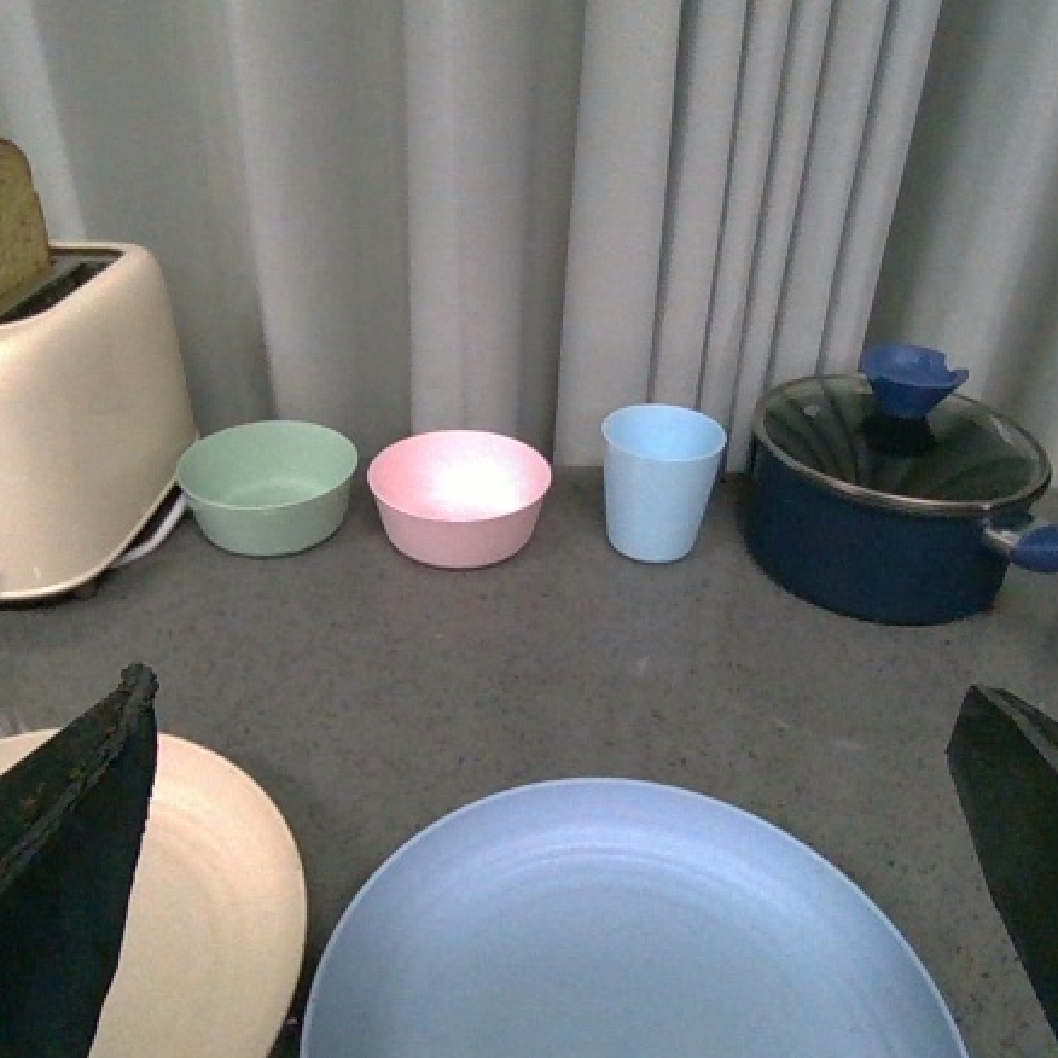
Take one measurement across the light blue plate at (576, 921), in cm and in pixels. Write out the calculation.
Actual size: about 20.8 cm
Opposite edges: (341, 922), (887, 922)
Apparent size = 887 - 341 = 546 px
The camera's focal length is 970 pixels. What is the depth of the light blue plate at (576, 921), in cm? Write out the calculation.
Depth = focal length * actual size / apparent size = 970 * 20.8 / 546 = 37.0 cm
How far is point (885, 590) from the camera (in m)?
0.56
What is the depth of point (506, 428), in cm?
73.1
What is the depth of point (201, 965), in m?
0.37
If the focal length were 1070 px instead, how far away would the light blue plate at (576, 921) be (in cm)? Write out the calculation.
Depth = focal length * actual size / apparent size = 1070 * 20.8 / 546 = 40.8 cm
